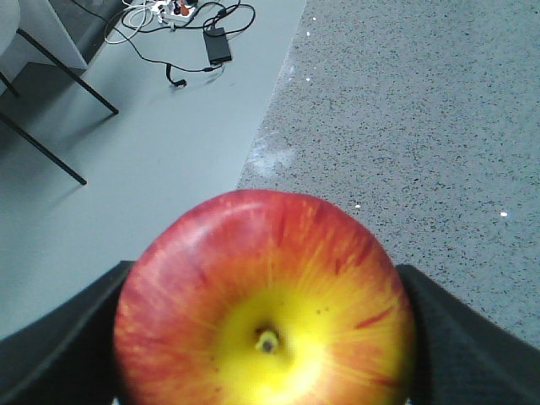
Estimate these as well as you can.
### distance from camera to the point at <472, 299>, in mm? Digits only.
366

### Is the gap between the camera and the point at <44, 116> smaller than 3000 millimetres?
Yep.

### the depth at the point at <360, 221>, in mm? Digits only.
415

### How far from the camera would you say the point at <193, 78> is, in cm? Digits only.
180.1

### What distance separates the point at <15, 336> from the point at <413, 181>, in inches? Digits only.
16.0

